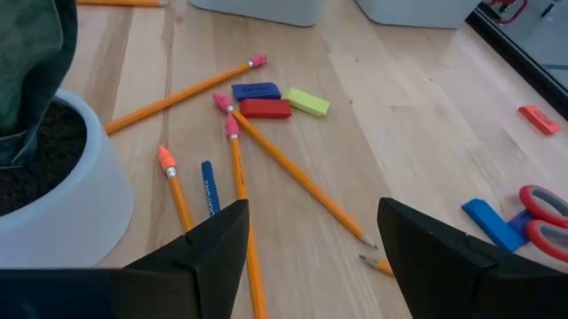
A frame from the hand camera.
[request] Of pixel [364, 105] and pixel [219, 287], which sits deeper in the scene? Format: JSON
[reply] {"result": "pixel [364, 105]"}
[request] Depth estimate for pixel [11, 205], please. (Unit: inches) Format: JSON
[reply] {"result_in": 5.2}
[request] From the viewpoint of this shot, is pixel [519, 221] under 20 in away? Format: JSON
[reply] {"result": true}
